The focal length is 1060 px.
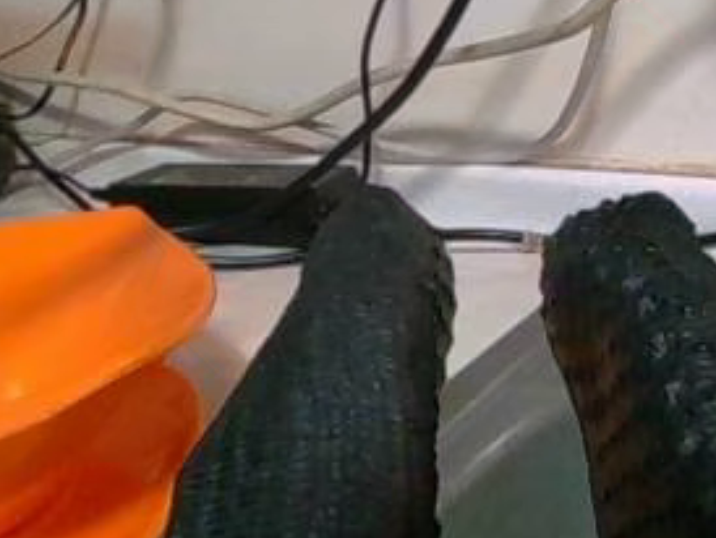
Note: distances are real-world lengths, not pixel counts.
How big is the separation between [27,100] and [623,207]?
660 mm

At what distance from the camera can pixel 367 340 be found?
7.5 centimetres

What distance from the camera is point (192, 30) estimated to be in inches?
24.69

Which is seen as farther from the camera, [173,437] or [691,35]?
[691,35]

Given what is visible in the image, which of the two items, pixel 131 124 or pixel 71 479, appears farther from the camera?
pixel 131 124

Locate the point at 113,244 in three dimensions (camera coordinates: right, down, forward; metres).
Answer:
(-0.083, -0.009, 0.366)

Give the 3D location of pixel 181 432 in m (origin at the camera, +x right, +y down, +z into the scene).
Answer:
(-0.052, 0.048, 0.323)

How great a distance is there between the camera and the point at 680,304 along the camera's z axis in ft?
0.254

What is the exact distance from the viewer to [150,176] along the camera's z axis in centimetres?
60.1

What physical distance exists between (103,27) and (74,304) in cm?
35.8

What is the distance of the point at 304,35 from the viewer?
573 mm

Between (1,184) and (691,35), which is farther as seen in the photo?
(1,184)

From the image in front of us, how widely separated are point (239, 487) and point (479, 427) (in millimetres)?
286

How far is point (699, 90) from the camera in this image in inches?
18.46

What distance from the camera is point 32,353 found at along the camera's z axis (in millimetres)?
362

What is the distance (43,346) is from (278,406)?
1.013 ft

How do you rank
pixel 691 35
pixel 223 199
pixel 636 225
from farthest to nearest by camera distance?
pixel 223 199
pixel 691 35
pixel 636 225

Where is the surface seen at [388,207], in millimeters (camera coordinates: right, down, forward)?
(3, -6, 99)

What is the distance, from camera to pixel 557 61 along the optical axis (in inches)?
19.71

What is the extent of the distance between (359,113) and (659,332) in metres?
0.486

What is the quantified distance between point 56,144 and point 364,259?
25.33 inches

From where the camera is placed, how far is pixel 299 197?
53.1 centimetres

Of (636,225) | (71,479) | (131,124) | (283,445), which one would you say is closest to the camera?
(283,445)
